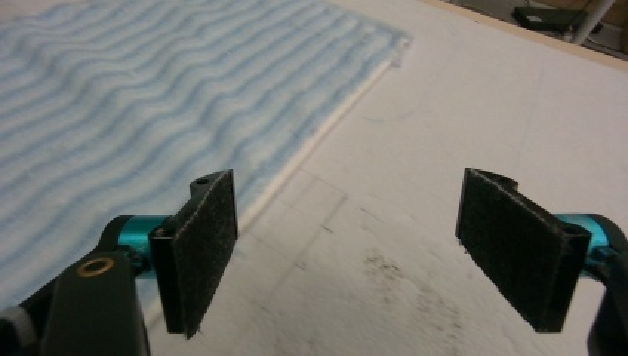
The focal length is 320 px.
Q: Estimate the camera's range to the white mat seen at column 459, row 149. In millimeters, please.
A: 202 millimeters
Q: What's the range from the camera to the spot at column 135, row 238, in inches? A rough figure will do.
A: 3 inches
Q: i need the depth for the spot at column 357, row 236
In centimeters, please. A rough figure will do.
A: 16 centimeters
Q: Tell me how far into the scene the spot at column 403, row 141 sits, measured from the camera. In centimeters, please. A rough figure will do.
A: 20 centimeters
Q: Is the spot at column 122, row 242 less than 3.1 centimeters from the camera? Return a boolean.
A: False
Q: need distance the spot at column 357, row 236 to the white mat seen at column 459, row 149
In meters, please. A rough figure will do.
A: 0.10 meters
